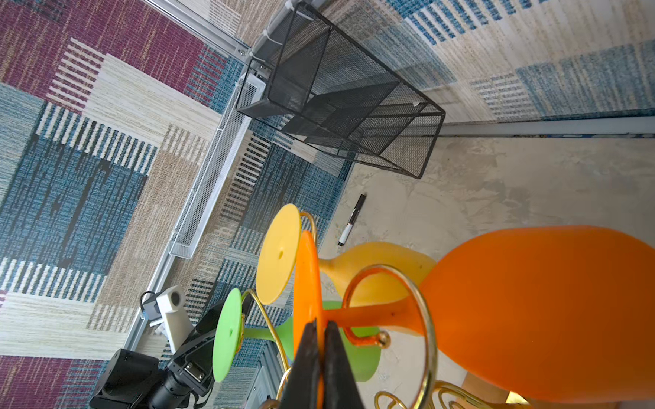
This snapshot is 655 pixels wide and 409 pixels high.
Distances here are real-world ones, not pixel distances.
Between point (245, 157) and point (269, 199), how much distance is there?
0.459 ft

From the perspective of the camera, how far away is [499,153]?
436mm

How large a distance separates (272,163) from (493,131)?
1.816 ft

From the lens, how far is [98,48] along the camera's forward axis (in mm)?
519

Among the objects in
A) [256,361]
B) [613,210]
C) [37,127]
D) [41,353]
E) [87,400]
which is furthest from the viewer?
[256,361]

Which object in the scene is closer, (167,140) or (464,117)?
(464,117)

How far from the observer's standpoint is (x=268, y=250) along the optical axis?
221 millimetres

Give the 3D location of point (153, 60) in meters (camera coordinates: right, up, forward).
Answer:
(-0.412, 0.319, 0.568)

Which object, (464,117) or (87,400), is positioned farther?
(87,400)

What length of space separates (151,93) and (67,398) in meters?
0.749

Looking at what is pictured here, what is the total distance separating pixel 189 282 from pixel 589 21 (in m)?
0.892

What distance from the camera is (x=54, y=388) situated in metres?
0.613

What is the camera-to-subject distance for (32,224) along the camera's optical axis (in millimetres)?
530

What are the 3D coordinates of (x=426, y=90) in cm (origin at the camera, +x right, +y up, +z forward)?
(19.3, 20.9, 48.8)

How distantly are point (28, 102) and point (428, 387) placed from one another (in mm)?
801

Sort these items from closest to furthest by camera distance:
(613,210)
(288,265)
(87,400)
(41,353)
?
(288,265)
(613,210)
(41,353)
(87,400)

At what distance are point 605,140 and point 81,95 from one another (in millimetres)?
926

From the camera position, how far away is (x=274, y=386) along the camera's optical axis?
76.4cm

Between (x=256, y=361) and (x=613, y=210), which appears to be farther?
(x=256, y=361)

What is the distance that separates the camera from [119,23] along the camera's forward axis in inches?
20.72

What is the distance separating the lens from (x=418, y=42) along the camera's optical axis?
37.9 centimetres

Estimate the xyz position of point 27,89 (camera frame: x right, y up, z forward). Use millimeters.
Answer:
(-610, 220, 482)

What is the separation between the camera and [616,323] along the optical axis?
10.0 centimetres
